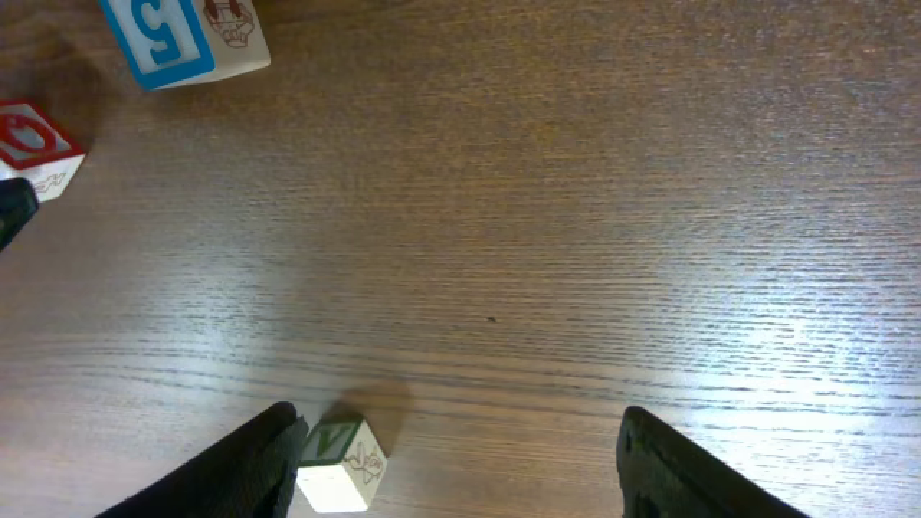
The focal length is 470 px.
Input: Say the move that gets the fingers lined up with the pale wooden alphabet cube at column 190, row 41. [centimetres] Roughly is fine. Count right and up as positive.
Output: (-8, 7)
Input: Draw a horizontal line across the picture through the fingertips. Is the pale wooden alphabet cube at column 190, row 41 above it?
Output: yes
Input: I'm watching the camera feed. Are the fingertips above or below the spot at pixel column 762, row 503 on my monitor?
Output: above
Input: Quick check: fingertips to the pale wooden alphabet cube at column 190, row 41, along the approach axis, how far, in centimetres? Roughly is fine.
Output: 7
